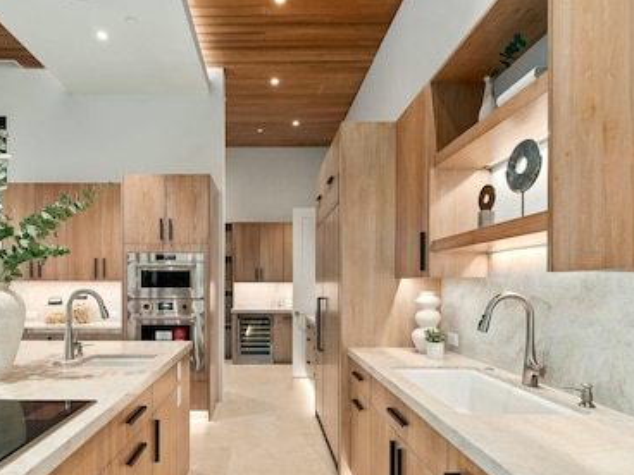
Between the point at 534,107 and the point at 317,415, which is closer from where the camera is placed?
the point at 534,107

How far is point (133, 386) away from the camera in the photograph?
1.44m

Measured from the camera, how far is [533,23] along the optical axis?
71.8 inches

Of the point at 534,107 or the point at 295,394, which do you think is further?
the point at 295,394

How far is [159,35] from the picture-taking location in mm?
3439

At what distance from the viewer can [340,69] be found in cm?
480

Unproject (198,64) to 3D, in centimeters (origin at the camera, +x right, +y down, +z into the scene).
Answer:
(-109, -154, 396)

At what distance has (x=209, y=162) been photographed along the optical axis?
4.57 meters

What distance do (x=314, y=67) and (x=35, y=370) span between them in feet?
13.2

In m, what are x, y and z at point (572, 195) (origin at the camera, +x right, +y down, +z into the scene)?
(0.65, -0.10, 1.24)

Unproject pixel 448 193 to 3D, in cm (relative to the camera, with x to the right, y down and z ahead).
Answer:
(65, -21, 235)

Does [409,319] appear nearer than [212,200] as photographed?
Yes

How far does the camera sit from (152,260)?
391cm

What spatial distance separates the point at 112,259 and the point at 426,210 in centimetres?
326

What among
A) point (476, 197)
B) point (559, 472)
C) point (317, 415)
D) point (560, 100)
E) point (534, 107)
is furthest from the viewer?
point (317, 415)

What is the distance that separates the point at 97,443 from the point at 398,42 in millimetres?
3606

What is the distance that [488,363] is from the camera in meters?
2.22

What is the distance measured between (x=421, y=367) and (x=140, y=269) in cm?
281

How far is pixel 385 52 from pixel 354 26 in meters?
0.36

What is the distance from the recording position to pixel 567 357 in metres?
1.68

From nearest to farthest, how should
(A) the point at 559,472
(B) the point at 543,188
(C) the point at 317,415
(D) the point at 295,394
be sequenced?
(A) the point at 559,472
(B) the point at 543,188
(C) the point at 317,415
(D) the point at 295,394

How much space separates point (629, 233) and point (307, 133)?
19.0 ft

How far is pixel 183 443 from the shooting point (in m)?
2.46
